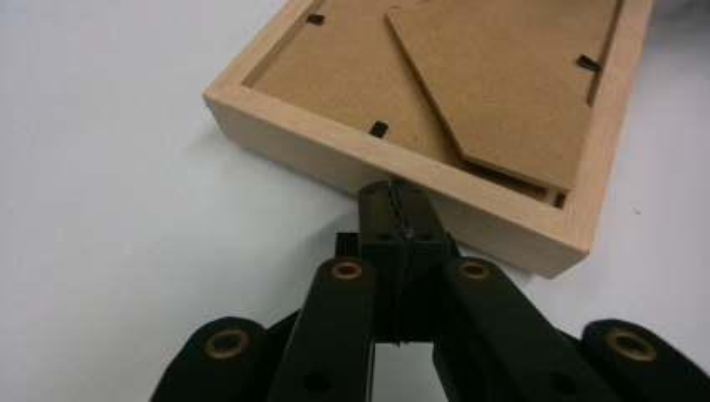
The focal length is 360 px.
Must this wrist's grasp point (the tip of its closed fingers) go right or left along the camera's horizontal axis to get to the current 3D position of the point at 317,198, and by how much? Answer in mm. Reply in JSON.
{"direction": "left", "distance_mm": 24}

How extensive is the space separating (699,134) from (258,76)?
0.532 ft

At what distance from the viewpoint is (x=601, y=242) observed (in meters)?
0.118

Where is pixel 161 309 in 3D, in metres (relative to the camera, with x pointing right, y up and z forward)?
(-0.061, -0.035, 0.115)

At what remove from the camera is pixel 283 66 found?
4.48 inches

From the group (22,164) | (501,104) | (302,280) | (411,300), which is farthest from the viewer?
(22,164)

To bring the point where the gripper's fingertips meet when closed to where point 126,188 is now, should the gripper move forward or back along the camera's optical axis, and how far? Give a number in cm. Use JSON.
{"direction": "forward", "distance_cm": 2.5}

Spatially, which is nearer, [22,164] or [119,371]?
[119,371]

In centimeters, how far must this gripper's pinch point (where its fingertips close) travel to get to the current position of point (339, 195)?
2.7

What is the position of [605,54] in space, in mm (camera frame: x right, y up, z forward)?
(76, 44, 108)

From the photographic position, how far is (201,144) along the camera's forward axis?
0.479ft

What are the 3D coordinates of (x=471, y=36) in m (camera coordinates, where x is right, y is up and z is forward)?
(0.037, 0.051, 0.112)

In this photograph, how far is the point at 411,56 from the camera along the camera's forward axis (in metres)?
0.109

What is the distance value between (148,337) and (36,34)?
0.572 feet

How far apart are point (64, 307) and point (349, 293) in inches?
4.36

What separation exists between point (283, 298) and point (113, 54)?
0.150 m

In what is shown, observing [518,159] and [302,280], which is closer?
[518,159]

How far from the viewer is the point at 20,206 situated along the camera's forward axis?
0.444 ft

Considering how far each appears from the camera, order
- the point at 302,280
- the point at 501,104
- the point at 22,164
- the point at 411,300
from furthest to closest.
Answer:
the point at 22,164 > the point at 302,280 > the point at 501,104 > the point at 411,300

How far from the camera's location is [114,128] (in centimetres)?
15.2

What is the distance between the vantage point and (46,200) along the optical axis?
0.448 feet

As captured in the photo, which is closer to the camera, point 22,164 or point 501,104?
point 501,104

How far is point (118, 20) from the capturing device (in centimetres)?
18.5

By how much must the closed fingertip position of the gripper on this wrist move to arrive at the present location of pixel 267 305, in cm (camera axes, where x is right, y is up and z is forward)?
(-3.8, -2.6, 0.1)

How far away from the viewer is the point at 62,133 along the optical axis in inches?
5.96

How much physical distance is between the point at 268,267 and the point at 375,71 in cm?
7.2

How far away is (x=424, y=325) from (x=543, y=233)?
1.43 inches
